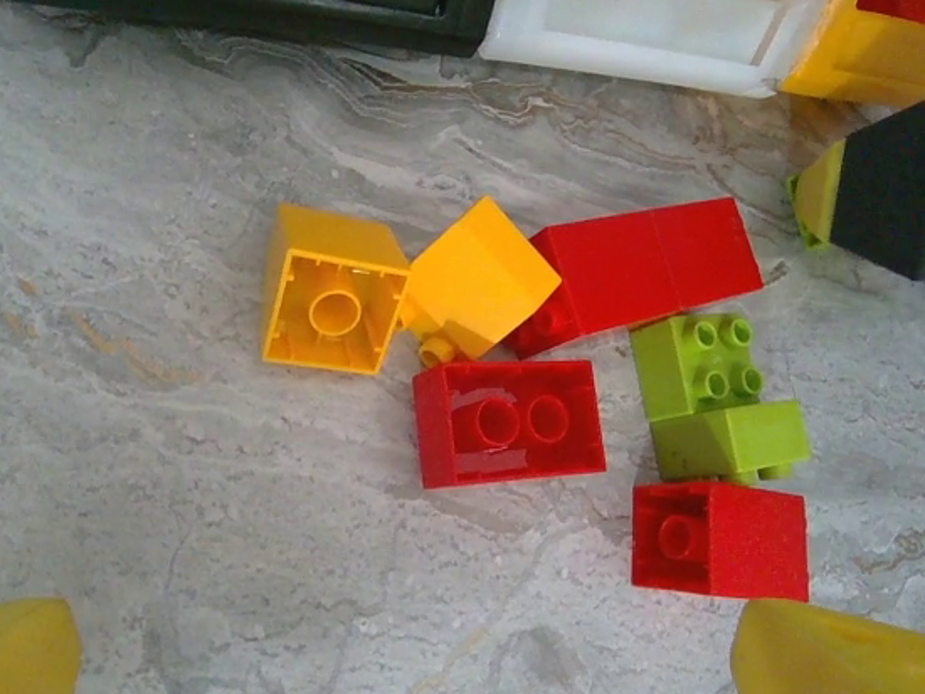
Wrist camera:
Which of the yellow lego at (x=337, y=279) or the green brick at (x=695, y=363) would come nearer the other if slid leftward in the camera's view?
Answer: the green brick
To place a cup beside the yellow lego at (x=337, y=279) on the side away from the green brick at (x=695, y=363), should it go left or right of the yellow lego at (x=337, y=279) in the image?
Answer: left
